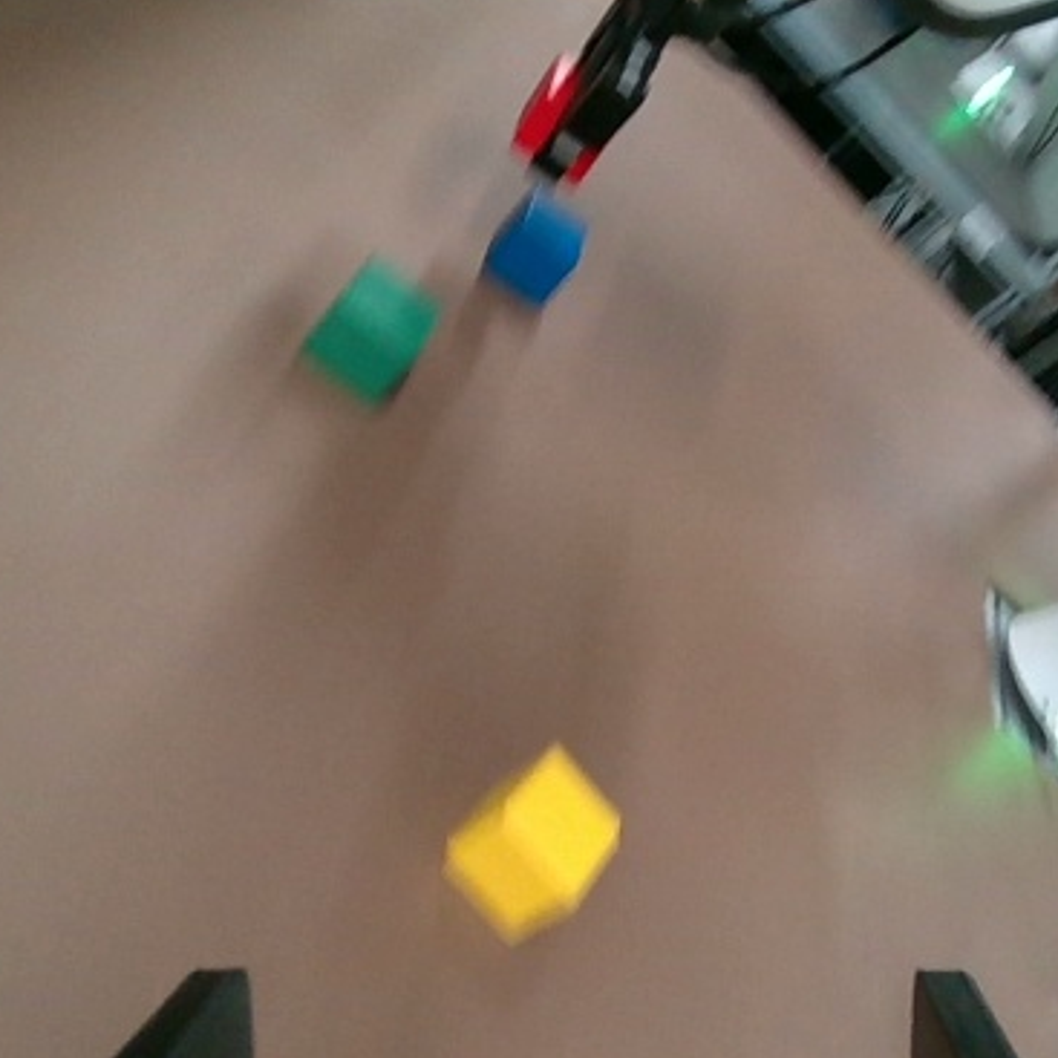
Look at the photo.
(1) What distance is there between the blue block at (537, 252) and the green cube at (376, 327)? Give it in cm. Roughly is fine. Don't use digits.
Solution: Twenty-two centimetres.
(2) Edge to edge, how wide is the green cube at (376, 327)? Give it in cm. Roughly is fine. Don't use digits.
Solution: Five centimetres.
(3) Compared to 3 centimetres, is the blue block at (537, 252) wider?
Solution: Yes.
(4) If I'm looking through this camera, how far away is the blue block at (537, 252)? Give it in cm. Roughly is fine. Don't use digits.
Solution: Seventy-nine centimetres.
